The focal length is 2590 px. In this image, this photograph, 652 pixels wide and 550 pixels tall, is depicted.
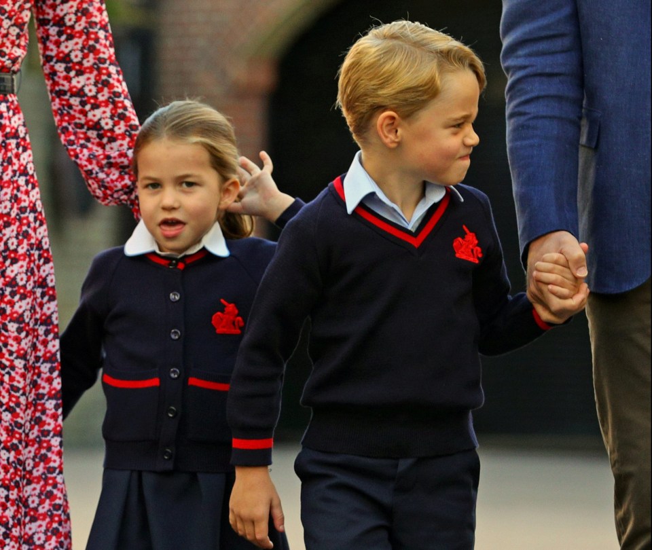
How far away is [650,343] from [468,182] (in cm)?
1082

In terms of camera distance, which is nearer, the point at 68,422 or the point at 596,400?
the point at 596,400

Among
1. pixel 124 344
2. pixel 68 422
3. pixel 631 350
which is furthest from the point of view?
pixel 68 422

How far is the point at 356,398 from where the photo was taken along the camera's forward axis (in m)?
5.54

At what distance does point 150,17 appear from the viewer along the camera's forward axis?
52.6ft

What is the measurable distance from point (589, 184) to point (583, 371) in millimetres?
10494

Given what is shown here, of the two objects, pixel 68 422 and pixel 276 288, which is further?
pixel 68 422

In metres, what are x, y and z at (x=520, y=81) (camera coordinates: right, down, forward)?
(0.43, -0.42, 5.68)

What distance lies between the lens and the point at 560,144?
549cm

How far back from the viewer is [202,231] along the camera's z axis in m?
6.38

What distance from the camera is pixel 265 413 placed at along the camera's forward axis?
5.64 m

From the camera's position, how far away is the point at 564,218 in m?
5.43

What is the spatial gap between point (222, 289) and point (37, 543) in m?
0.80

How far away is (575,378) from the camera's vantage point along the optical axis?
16.0 meters

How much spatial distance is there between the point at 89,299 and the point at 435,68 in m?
1.37

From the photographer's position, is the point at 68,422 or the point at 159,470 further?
the point at 68,422

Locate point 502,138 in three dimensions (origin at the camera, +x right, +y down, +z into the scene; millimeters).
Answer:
(1081, -839, 15867)

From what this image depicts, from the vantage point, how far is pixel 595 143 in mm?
5457

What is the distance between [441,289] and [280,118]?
10843 millimetres

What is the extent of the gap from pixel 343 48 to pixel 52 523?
976cm

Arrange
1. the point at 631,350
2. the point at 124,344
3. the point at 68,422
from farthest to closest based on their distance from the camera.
the point at 68,422 → the point at 124,344 → the point at 631,350

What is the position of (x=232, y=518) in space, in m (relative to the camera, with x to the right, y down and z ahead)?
(-0.21, 0.54, 5.74)

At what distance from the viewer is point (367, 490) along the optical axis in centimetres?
553
